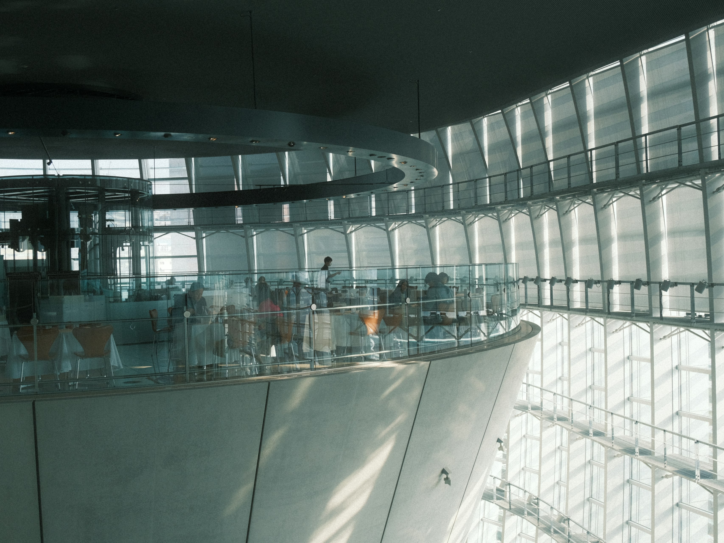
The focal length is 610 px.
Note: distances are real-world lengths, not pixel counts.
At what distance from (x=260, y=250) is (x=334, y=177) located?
4347 millimetres

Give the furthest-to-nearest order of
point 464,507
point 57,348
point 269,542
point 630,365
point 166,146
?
point 630,365 > point 166,146 > point 464,507 > point 269,542 > point 57,348

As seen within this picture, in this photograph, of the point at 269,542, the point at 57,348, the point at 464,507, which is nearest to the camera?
the point at 57,348

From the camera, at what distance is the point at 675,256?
14.9 m

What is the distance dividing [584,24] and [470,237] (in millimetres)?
12134

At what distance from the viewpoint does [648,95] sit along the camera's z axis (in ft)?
48.3

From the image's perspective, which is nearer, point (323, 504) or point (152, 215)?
point (323, 504)

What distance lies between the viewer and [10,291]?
8560mm

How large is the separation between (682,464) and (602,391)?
158 inches

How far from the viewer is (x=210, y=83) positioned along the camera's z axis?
1104 centimetres

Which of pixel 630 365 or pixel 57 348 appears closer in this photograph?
pixel 57 348

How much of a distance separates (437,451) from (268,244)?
18.0 meters

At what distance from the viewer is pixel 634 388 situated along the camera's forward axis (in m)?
17.1

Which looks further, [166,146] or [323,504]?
[166,146]

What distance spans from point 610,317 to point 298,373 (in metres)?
11.4

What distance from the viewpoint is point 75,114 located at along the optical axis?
7.58m

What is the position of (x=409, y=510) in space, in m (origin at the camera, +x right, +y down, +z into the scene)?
(0.63, 3.19, 8.17)

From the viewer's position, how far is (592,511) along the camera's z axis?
18182 mm

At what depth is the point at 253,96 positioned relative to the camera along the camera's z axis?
468 inches

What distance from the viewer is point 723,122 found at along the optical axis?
13021 mm

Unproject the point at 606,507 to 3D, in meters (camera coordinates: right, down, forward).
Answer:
(6.97, 6.73, 17.54)

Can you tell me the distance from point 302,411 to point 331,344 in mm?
877

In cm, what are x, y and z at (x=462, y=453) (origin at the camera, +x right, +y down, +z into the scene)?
(142, 257, 866)
